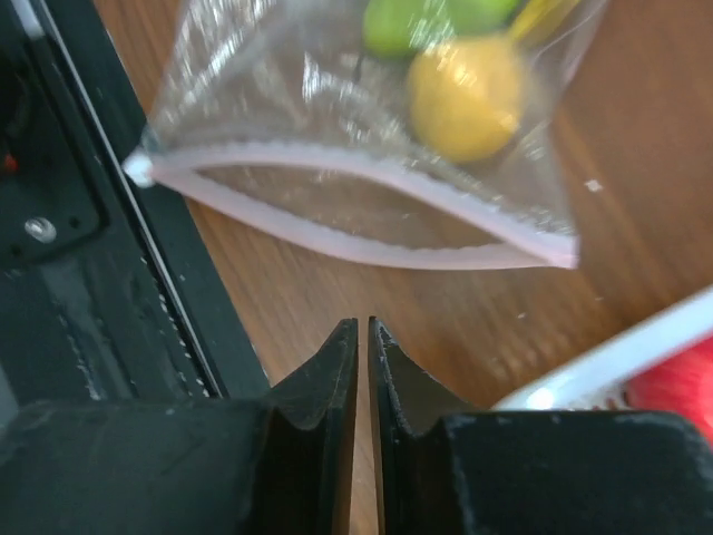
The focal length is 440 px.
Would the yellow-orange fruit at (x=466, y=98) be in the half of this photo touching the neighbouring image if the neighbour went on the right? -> Yes
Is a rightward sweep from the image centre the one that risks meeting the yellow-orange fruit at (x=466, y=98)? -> Yes
